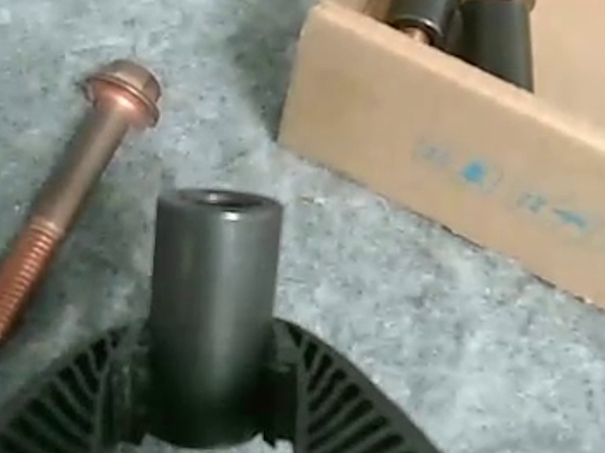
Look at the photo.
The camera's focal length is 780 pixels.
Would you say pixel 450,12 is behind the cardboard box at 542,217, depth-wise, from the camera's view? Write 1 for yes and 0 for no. 1
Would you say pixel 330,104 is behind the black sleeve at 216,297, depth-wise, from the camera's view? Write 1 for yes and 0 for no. 1
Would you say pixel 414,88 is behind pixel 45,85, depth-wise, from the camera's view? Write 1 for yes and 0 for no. 0
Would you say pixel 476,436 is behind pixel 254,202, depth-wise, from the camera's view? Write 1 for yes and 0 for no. 1
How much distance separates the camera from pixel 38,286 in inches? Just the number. 6.7
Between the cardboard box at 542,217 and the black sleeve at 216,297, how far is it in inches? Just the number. 3.5
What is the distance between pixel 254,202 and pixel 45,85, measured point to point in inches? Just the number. 3.9
